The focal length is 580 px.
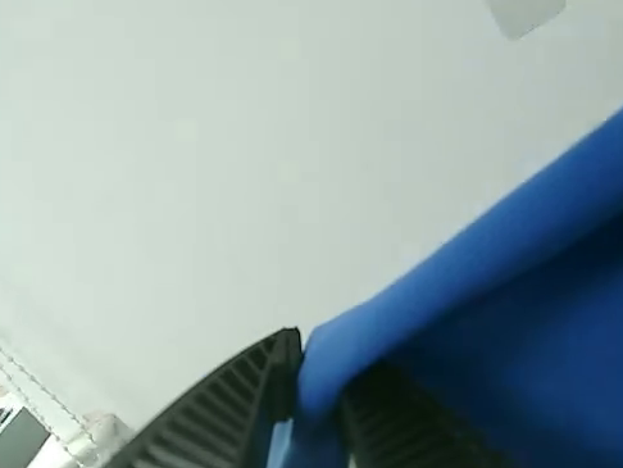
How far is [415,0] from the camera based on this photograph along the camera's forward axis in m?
0.54

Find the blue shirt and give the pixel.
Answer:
[569,322]

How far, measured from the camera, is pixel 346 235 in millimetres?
600

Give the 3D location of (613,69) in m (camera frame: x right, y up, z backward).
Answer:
(0.280, 0.152, -0.529)

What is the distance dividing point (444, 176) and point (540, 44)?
0.486ft

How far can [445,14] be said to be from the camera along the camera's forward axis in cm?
54.1

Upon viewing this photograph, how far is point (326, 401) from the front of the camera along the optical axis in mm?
121

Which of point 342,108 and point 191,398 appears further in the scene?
point 342,108

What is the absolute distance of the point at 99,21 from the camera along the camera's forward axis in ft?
1.88

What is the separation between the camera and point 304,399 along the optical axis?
12.4 centimetres

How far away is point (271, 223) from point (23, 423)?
43.1 centimetres

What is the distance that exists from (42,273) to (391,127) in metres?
0.41

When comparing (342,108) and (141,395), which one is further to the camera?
(141,395)

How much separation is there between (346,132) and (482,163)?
138 millimetres

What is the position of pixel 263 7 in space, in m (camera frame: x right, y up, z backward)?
(-0.045, 0.214, -0.555)

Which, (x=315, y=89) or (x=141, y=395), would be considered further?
(x=141, y=395)

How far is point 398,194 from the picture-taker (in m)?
0.58

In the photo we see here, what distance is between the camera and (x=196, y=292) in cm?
63.2
